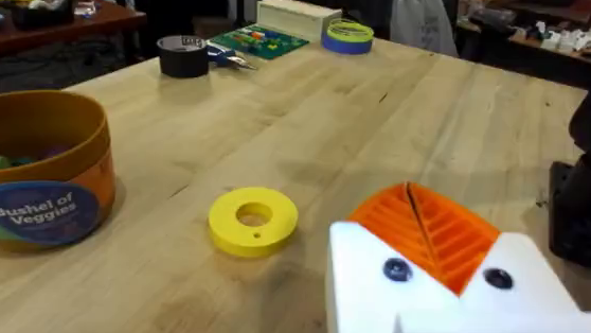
width of the black tape roll near x=183, y=57? Use inches.
3.1

Between the bucket near x=40, y=171 and the blue tape roll near x=346, y=47, how far is it? Use inches.
27.2

Compute the depth of the black tape roll near x=183, y=57 in camera coordinates. Use inches.
25.8

Pick the nearer of the blue tape roll near x=346, y=47 and the bucket.
bucket

